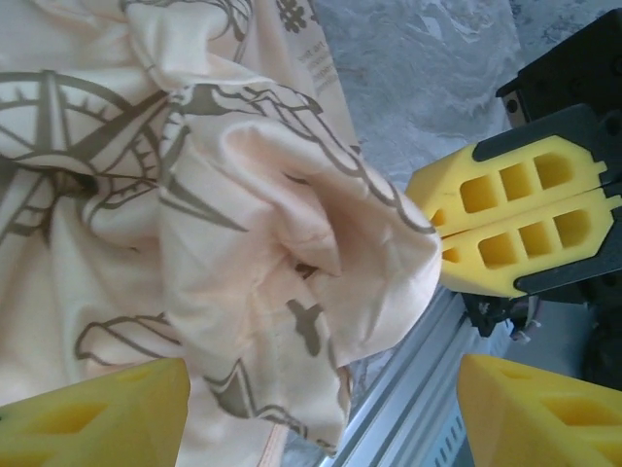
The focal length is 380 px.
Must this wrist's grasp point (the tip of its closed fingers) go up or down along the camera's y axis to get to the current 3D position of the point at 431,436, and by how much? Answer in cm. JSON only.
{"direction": "down", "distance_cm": 13.1}

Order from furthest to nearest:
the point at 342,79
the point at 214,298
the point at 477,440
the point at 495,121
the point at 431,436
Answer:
the point at 495,121 → the point at 431,436 → the point at 342,79 → the point at 214,298 → the point at 477,440

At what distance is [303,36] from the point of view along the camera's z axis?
242 millimetres

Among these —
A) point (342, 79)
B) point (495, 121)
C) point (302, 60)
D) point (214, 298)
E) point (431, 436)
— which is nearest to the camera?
point (214, 298)

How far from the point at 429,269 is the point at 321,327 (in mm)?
36

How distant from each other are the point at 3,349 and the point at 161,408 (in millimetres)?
89

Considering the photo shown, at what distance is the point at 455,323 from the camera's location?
1.154ft

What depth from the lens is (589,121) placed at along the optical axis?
0.12 meters

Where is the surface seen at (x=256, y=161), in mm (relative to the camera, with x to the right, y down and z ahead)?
(-16, -19, 101)

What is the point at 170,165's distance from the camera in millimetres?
101

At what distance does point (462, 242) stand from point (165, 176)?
0.295ft

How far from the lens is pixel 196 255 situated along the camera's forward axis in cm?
10.3

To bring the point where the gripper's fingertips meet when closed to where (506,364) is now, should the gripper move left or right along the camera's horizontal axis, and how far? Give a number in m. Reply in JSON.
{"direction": "right", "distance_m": 0.040}

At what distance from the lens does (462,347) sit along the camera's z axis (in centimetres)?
35.6

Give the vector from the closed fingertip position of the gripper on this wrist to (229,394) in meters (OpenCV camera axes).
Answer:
(-0.026, 0.011, 0.016)

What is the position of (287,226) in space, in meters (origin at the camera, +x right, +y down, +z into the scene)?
(-0.008, -0.002, 0.108)

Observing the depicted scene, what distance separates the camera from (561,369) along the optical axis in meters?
0.54

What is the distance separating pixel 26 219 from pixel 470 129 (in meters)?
0.39

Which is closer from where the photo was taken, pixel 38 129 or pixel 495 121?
pixel 38 129

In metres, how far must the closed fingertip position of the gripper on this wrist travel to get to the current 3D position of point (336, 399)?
0.02

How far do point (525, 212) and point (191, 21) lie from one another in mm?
127

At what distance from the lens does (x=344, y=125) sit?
25.7 cm

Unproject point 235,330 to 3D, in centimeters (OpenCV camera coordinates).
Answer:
(-2.3, 2.8, 11.1)

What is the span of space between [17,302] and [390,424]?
246mm

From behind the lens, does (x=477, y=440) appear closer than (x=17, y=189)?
Yes

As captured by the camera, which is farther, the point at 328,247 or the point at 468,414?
the point at 328,247

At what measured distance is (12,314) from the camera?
129mm
